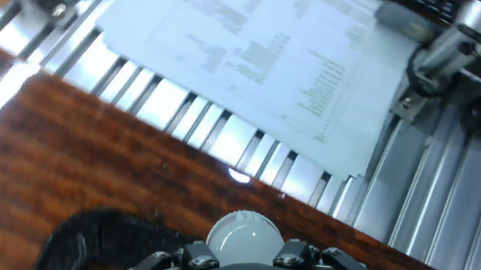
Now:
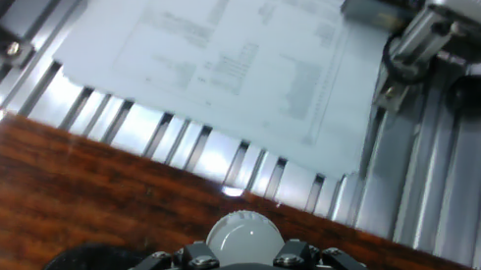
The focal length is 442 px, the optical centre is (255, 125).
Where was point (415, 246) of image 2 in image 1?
[408, 253]
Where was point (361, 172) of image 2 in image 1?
[367, 175]
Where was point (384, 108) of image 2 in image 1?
[399, 117]
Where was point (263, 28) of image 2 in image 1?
[294, 23]
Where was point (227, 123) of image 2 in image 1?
[246, 109]
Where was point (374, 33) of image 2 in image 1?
[402, 42]
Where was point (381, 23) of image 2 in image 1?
[411, 32]
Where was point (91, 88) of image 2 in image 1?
[125, 59]
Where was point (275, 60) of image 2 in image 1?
[301, 55]
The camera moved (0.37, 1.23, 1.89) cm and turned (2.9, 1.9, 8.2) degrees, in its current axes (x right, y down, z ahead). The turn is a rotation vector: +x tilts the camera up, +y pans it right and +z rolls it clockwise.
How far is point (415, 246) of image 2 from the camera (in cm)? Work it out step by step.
Match in image 1: (408, 253)
Lens distortion: small
With the camera's turn undone = (408, 253) rotated by (-2.9, -1.9, -8.2) degrees = (412, 254)
Disparity in y = 254 - 246 = 8 px, too small to triangulate
Depth: about 41.5 cm
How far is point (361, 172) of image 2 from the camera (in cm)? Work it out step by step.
Match in image 1: (367, 175)
Lens distortion: small
With the camera's turn undone = (367, 175) rotated by (-2.9, -1.9, -8.2) degrees = (360, 182)
Disparity in y = 182 - 172 = 10 px
Pixels from centre = 182 - 125 = 57 px
Depth = (focal length * move down - pixels from centre * move ahead) / disparity = (442 * 1.23 - 57 * 1.89) / 10 = (543.66 - 107.73) / 10 = 435.93 / 10 = 43.6 cm
